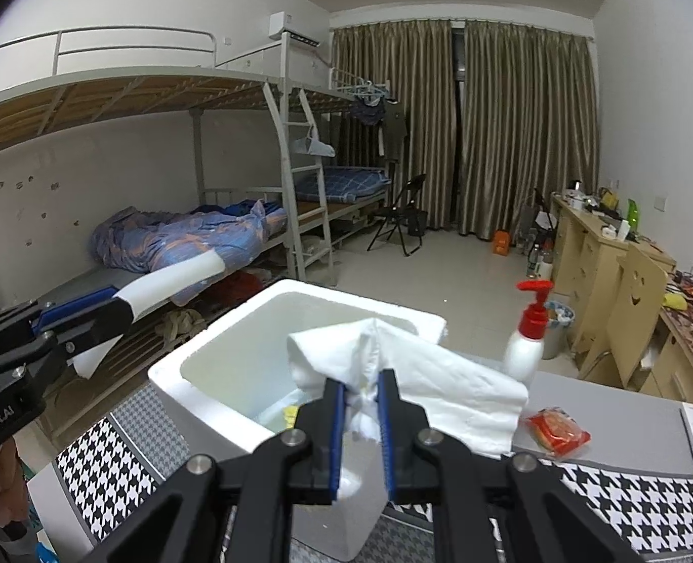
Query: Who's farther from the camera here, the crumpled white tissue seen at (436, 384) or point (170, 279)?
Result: point (170, 279)
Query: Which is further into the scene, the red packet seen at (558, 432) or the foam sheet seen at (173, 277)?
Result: the red packet
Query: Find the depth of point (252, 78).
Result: about 1.44 m
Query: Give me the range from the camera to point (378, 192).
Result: about 3.42 m
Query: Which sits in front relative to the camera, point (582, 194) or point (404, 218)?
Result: point (582, 194)
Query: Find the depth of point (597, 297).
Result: about 1.27 m
